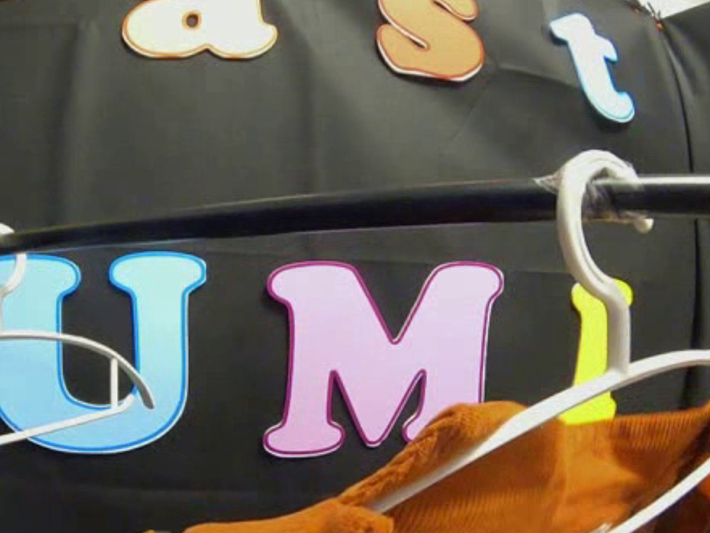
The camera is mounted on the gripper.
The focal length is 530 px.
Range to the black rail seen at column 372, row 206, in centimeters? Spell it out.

twenty-two centimetres

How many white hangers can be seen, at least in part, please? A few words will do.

Two hangers

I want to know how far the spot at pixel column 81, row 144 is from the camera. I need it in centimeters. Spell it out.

sixty-two centimetres

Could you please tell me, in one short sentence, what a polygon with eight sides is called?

A polygon with eight sides is called an octagon.

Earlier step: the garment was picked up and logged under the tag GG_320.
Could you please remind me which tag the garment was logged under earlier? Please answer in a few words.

Tag GG_320

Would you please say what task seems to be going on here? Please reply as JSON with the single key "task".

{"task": "hanging clothes on a rail"}

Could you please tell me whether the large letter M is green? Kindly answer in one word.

No

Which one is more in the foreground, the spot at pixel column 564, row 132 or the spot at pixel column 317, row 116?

the spot at pixel column 317, row 116

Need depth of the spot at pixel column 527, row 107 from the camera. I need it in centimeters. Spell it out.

eighty-three centimetres

